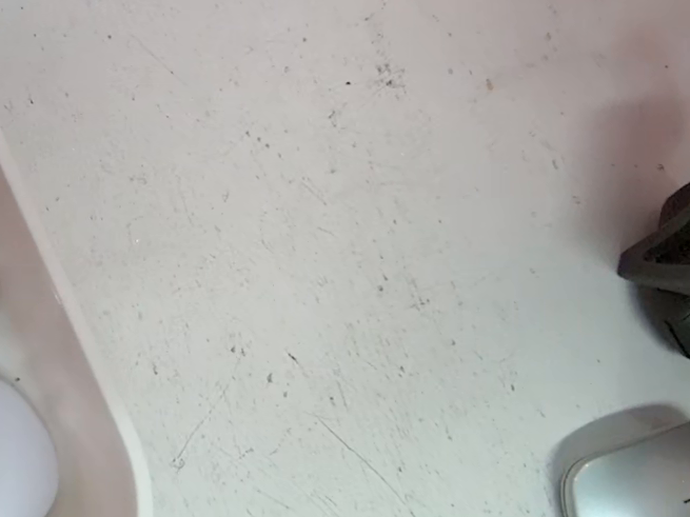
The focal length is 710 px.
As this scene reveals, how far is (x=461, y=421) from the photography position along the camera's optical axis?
0.375 meters

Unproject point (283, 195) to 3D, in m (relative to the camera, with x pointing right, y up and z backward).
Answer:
(-0.031, 0.028, -0.347)

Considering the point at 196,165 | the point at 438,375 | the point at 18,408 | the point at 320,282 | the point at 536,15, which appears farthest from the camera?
the point at 536,15

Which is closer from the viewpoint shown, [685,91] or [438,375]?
[438,375]

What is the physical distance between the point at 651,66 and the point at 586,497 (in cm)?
27.0

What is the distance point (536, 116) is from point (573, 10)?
0.087 metres

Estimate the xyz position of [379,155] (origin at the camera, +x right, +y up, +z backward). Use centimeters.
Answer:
(1.3, 5.0, -38.5)

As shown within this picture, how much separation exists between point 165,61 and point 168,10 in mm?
27

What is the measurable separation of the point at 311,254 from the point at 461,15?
181 millimetres

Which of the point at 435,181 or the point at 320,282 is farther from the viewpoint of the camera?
the point at 435,181

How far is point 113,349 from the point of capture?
0.281 meters

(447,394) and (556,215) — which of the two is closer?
(447,394)

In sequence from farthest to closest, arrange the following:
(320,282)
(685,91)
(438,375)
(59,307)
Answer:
(685,91) > (438,375) > (320,282) > (59,307)

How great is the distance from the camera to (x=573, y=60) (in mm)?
489

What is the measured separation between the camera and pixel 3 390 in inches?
9.49

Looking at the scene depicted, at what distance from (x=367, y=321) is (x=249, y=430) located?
7.9 centimetres

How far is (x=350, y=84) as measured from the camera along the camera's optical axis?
38.6cm

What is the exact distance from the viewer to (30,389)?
0.836 ft

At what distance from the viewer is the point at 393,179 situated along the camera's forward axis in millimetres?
387

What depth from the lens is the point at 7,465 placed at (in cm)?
23.2

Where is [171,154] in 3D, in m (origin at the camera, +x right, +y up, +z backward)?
(-0.079, 0.045, -0.316)

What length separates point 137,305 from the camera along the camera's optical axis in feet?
0.955

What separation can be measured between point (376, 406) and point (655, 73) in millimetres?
304
